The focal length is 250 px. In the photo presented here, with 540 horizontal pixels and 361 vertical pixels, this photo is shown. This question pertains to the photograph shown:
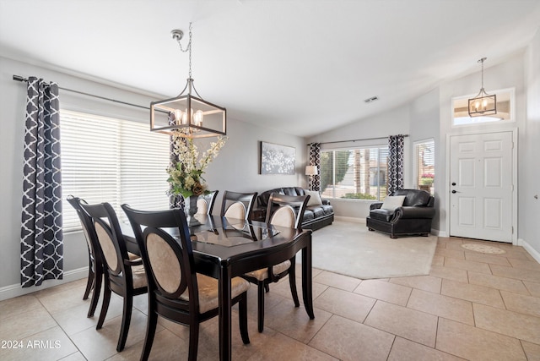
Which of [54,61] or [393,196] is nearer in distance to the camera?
[54,61]

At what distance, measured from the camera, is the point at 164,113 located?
387 cm

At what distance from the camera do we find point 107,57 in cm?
266

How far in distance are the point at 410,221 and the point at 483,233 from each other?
1265 millimetres

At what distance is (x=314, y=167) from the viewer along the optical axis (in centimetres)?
712

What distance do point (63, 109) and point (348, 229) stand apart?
5.35 metres

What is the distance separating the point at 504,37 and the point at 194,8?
4.20 meters

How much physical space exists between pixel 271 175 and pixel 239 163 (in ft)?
4.05

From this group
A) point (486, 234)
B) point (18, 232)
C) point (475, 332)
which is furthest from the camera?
point (486, 234)

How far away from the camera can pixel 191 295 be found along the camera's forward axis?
1453 millimetres

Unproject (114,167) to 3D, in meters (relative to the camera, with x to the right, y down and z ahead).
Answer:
(-2.07, -0.17, 3.39)

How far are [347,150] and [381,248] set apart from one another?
3.47 m

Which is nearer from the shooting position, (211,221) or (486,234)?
(211,221)

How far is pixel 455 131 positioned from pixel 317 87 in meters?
2.93

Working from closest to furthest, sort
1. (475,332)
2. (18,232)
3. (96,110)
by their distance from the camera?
(475,332) < (18,232) < (96,110)

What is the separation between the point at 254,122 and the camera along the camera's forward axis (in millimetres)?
5547

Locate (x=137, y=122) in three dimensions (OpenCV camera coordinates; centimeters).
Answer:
(-186, -82, 357)

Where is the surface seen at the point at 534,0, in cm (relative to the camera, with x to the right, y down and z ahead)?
(294, -200, 284)

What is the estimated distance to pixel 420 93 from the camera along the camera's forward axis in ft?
17.9

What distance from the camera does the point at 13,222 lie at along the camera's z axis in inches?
101

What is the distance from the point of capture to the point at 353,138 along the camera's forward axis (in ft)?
22.6

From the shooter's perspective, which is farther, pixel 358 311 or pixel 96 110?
pixel 96 110

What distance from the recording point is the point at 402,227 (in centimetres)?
489
